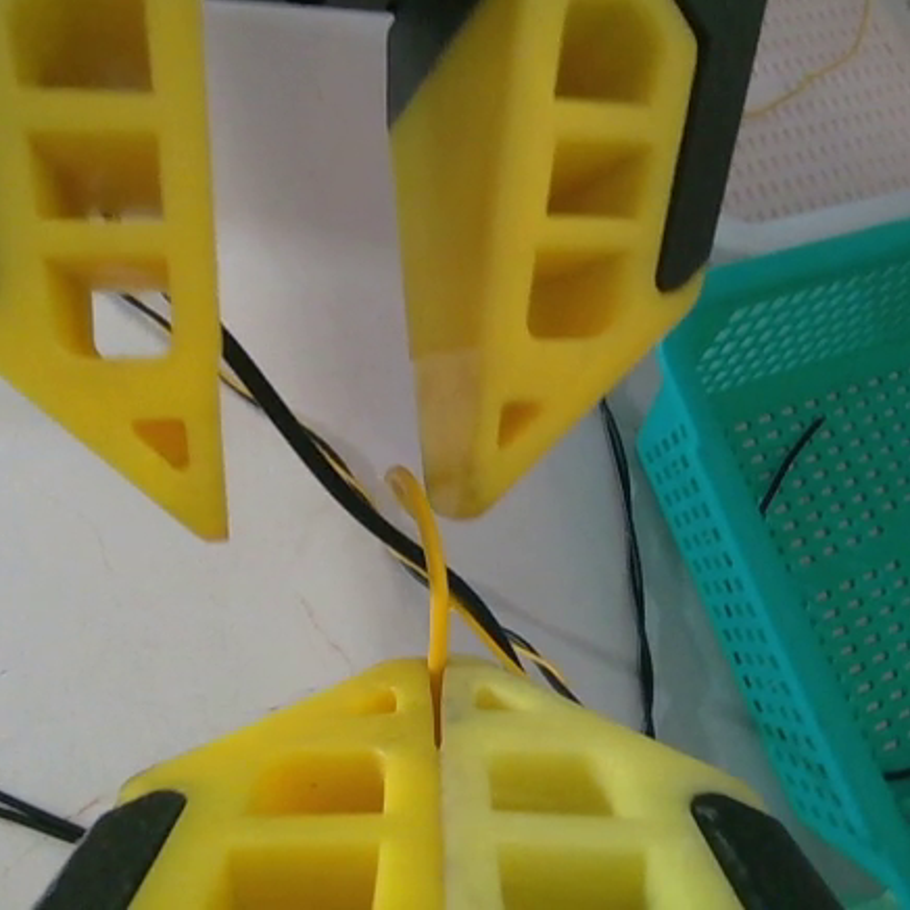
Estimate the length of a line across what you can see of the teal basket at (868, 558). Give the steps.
Real size ≈ 24.1 cm
Edge pixels: (868, 230), (868, 869)
Size in the image = 869 - 230 = 639 px
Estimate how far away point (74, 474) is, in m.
0.341
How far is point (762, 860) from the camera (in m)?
0.056
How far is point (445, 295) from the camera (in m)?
0.101
